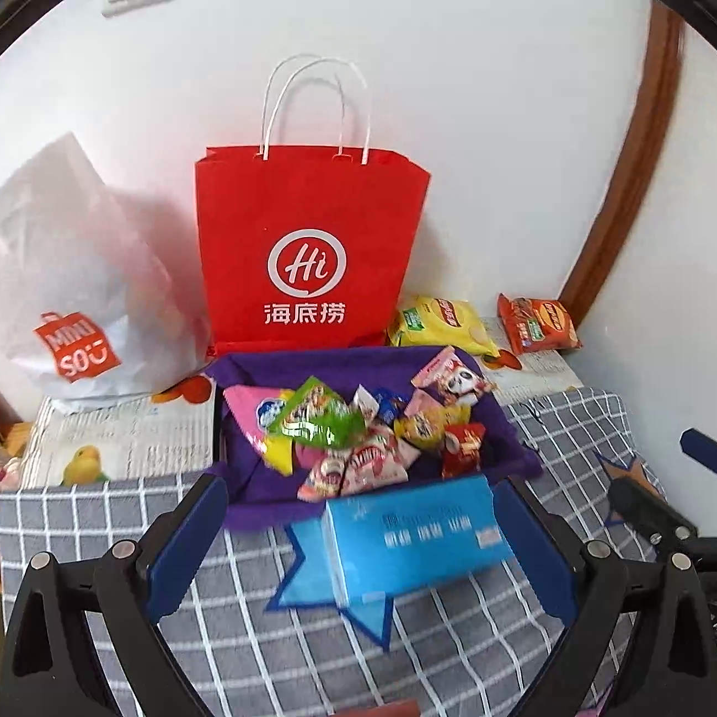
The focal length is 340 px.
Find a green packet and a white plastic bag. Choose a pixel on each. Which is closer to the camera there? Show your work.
Green packet: at (316, 417), depth: about 28.8 cm
White plastic bag: at (83, 309), depth: about 24.2 cm
Comparison: 24.2 < 28.8
Closer: white plastic bag
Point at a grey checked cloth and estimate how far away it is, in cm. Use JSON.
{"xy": [472, 641], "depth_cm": 23.2}
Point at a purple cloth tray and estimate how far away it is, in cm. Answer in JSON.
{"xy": [267, 369], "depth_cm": 41.5}
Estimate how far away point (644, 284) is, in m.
0.458
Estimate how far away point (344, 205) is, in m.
0.301
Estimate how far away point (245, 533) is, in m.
0.281
